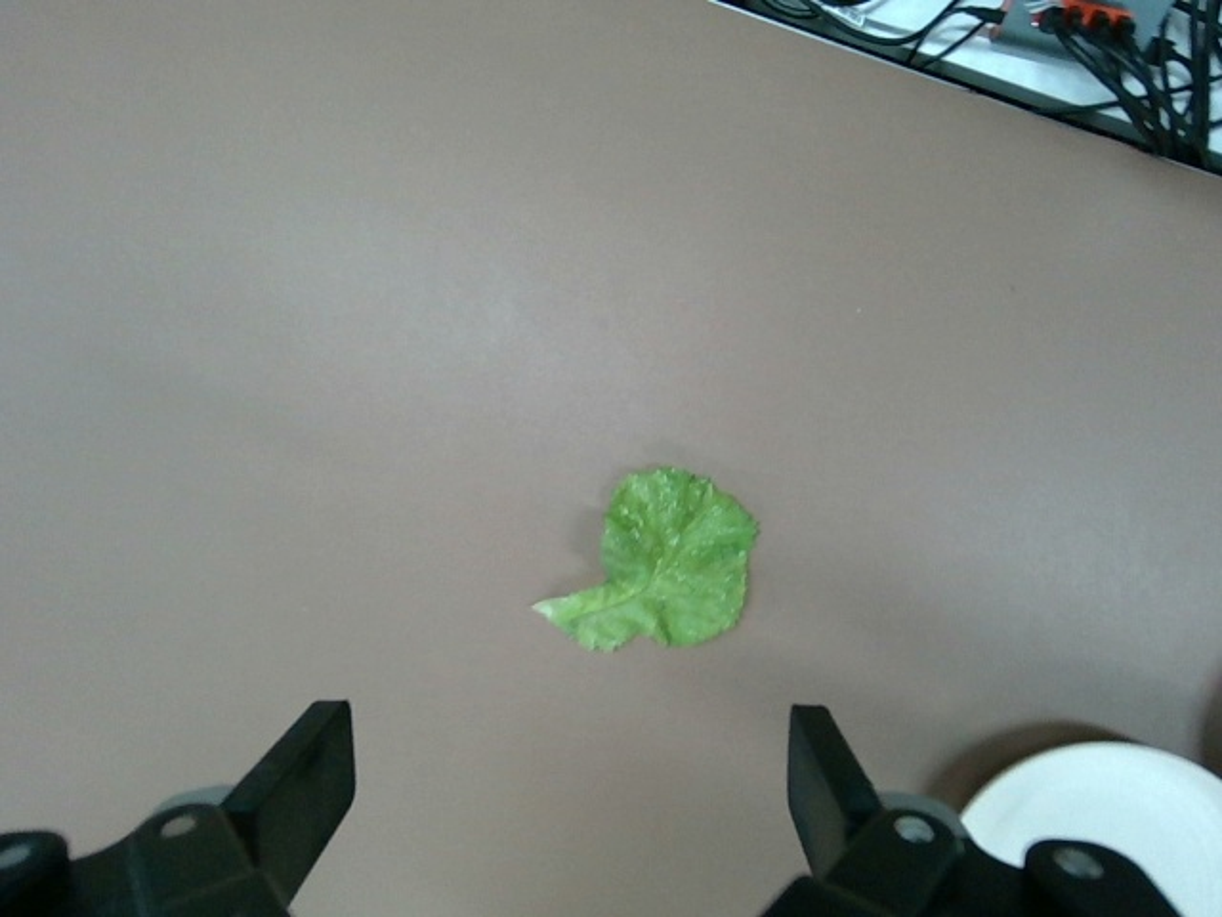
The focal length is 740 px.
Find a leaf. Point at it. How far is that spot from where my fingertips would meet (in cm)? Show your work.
Where the fingertips would meet: pixel (570, 746), depth ~ 16.4 cm
Leaf: pixel (676, 535), depth ~ 53.6 cm
Forward = object depth - fingertip depth = 53.6 - 16.4 = 37.2 cm
Right of the fingertips ~ 5.3 cm
Down from the fingertips ~ -1.2 cm
Distance = sqrt(forward**2 + right**2 + down**2) = sqrt(37.2**2 + 5.3**2 + (-1.2)**2) = 37.6 cm
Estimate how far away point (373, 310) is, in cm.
56.2
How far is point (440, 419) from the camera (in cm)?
55.9
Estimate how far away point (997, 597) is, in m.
0.523
